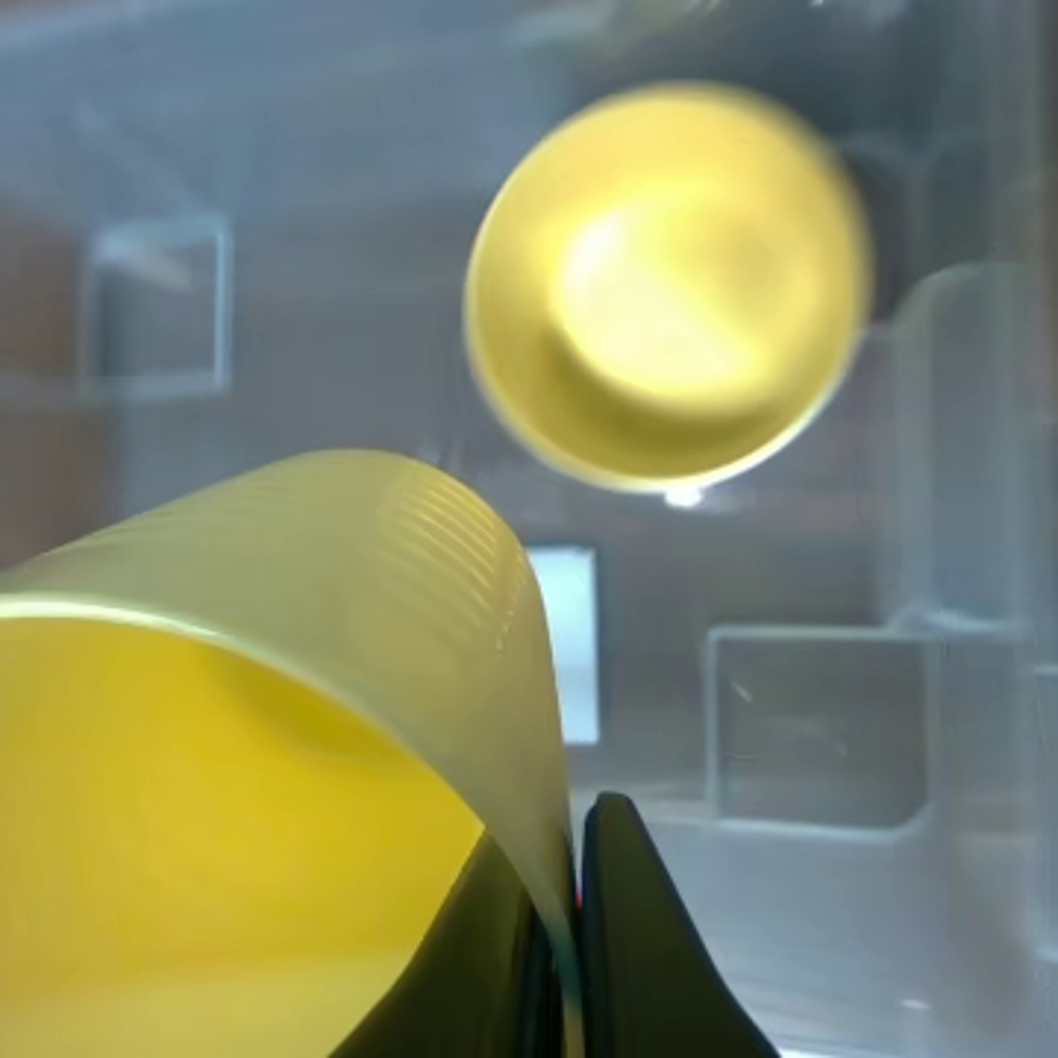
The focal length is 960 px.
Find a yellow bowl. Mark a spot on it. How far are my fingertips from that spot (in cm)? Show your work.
Where the fingertips would meet: pixel (553, 875), depth ~ 9.5 cm
Yellow bowl: pixel (671, 251), depth ~ 32.0 cm
Ahead = object depth - fingertip depth = 32.0 - 9.5 = 22.5 cm
Right of the fingertips ~ 3.9 cm
Down from the fingertips ~ -12.7 cm
Distance = sqrt(ahead**2 + right**2 + down**2) = sqrt(22.5**2 + 3.9**2 + (-12.7)**2) = 26.1 cm
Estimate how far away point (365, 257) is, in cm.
39.0
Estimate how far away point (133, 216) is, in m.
0.417
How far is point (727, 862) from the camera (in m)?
0.336
